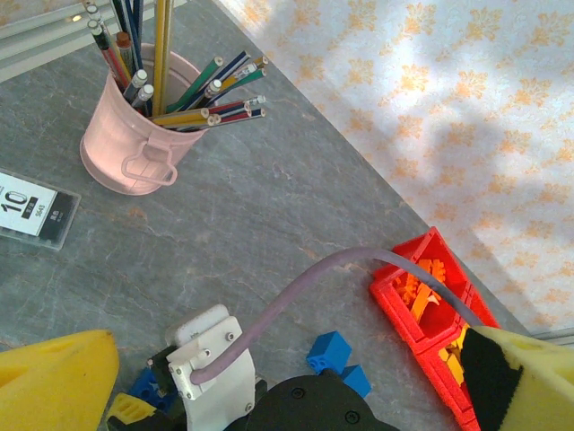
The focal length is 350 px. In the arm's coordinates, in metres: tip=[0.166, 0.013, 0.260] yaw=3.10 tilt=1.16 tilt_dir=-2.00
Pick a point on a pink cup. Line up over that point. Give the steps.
Pink cup: pixel (130, 154)
Where the gripper would land: (71, 405)
Gap right in the picture ≈ -0.021 m, ignoring height (the point only appears right of the landing spot because of the viewpoint)
Gap up in the picture ≈ 0.191 m
Picture right, in the arm's axes = (cos(yaw), sin(yaw)) = (cos(3.10), sin(3.10)) = (-0.999, 0.042)
Picture up, in the arm's axes = (-sin(yaw), cos(yaw)) = (-0.042, -0.999)
Move = gap right × picture right + gap up × picture up = -0.021 × (-0.999, 0.042) + 0.191 × (-0.042, -0.999) = (0.013, -0.192) m
Target = tip + move = (0.166, 0.013) + (0.013, -0.192) = (0.179, -0.179) m
Distance to move = √(0.013² + (-0.192)²) = 0.192 m
Lined up already (within 0.02 m)? 0.192 ≥ 0.02, so no
